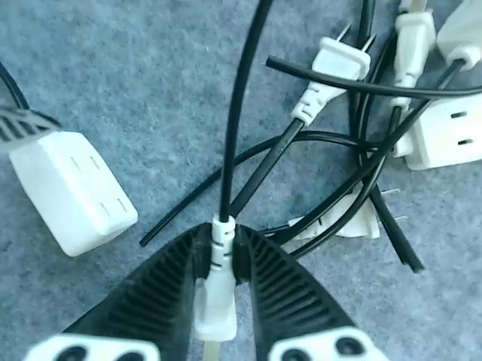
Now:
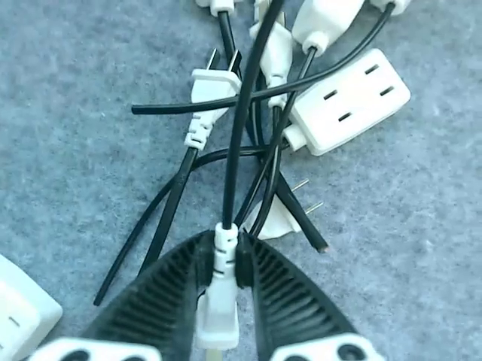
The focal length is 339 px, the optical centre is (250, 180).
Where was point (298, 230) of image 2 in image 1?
[375, 237]
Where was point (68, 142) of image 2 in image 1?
[160, 65]
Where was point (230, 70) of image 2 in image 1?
[364, 51]
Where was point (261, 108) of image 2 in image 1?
[373, 102]
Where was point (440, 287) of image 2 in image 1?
[478, 332]
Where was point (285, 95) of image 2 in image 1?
[412, 100]
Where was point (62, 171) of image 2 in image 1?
[145, 95]
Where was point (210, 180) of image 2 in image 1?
[297, 157]
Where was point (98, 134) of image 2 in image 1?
[195, 68]
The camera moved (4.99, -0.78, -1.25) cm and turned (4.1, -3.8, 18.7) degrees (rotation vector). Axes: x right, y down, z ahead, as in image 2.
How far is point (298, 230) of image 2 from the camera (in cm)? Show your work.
In image 1: (375, 237)
Lens distortion: small
Without the rotation = (375, 237) rotated by (-4.1, 3.8, -18.7) degrees = (419, 215)
Shift in x = 419 - 298 = 121 px
Pixels from centre = 419 - 250 = 169 px
Depth = (focal length * move right - pixels from centre * move ahead) / shift = (339 * 4.99 - 169 * (-1.25)) / 121 = (1691.61 - (-211.25)) / 121 = 1902.86 / 121 = 15.7 cm
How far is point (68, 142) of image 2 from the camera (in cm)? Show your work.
In image 1: (160, 65)
Lens distortion: small
Without the rotation = (160, 65) rotated by (-4.1, 3.8, -18.7) degrees = (158, 123)
Shift in x = 158 - 68 = 90 px
Pixels from centre = 158 - 250 = -92 px
Depth = (focal length * move right - pixels from centre * move ahead) / shift = (339 * 4.99 - (-92) * (-1.25)) / 90 = (1691.61 - 115) / 90 = 1576.61 / 90 = 17.5 cm
